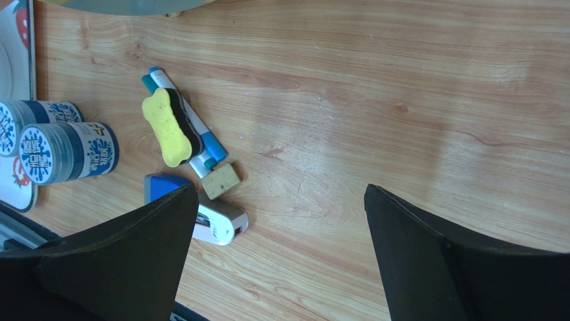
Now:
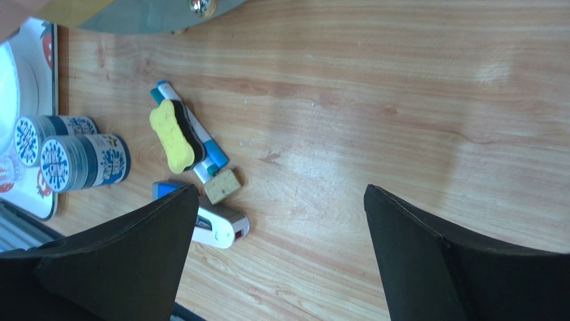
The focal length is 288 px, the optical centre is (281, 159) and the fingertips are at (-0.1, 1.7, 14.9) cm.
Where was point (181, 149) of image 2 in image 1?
[178, 141]
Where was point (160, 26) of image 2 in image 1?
[153, 7]
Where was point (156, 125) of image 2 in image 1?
[149, 115]
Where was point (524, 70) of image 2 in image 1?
[542, 72]
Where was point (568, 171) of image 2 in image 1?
out of view
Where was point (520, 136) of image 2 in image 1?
[533, 139]
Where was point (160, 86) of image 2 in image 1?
[153, 73]
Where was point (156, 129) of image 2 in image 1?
[149, 119]
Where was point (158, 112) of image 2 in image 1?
[151, 101]
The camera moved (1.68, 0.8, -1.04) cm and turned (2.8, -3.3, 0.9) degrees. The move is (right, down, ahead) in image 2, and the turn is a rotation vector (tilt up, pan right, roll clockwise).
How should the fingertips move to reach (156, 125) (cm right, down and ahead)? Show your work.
Same point in image 1: (149, 115)
Lens distortion: small
With the camera's turn undone = (149, 115) rotated by (-2.8, 3.3, -0.9) degrees = (169, 132)
Disparity in x = 169 - 156 = 13 px
Pixels from centre = 169 - 281 = -112 px
Depth = (focal length * move right - pixels from centre * move ahead) / disparity = (288 * 1.68 - (-112) * (-1.04)) / 13 = (483.84 - 116.48) / 13 = 367.36 / 13 = 28.3 cm
Right of the camera = (x - centre x) * depth / focal length = (156 - 281) * 28.3 / 288 = -12.3 cm
Down from the camera = (y - centre y) * depth / focal length = (125 - 159) * 28.3 / 288 = -3.3 cm
From the fingertips = (right, down, depth) - fingertips = (-12.3, -3.3, 28.3) - (-0.1, 1.7, 14.9) = (-12.2, -5.0, 13.4) cm
Between the fingers? no
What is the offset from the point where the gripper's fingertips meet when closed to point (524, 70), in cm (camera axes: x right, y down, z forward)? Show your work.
Same point in image 1: (542, 72)
Lens distortion: small
With the camera's turn undone = (542, 72) rotated by (-2.8, 3.3, -0.9) degrees = (568, 78)
Disparity in x = 568 - 524 = 44 px
Pixels from centre = 568 - 281 = 287 px
Depth = (focal length * move right - pixels from centre * move ahead) / disparity = (288 * 1.68 - 287 * (-1.04)) / 44 = (483.84 - (-298.48)) / 44 = 782.32 / 44 = 17.8 cm
Right of the camera: about 15.2 cm
Down from the camera: about -5.6 cm
From the fingertips = (right, down, depth) - fingertips = (15.2, -5.6, 17.8) - (-0.1, 1.7, 14.9) = (15.3, -7.3, 2.9) cm
Between the fingers? no
